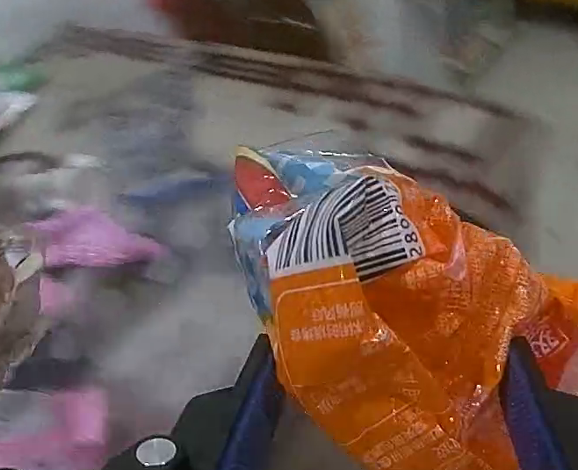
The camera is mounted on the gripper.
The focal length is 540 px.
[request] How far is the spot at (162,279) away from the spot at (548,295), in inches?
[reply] 13.1 in
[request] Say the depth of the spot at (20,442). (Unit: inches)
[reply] 10.4 in
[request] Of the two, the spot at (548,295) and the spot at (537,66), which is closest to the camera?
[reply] the spot at (548,295)
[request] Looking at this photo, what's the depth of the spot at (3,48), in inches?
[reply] 34.4 in
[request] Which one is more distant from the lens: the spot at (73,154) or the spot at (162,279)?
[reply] the spot at (73,154)
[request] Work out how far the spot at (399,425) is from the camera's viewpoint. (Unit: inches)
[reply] 3.9 in
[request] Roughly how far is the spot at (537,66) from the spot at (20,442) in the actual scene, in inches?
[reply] 71.0 in
